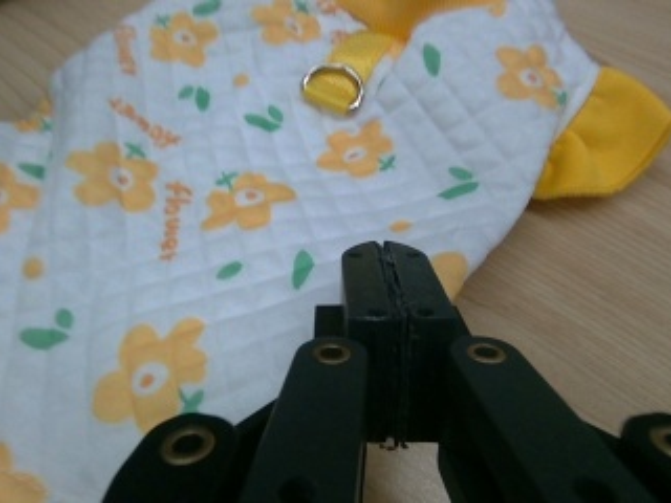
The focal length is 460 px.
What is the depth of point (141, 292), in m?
0.114
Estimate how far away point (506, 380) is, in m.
0.062
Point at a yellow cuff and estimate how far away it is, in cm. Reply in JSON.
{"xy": [615, 137], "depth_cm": 16.7}
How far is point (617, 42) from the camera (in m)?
0.221
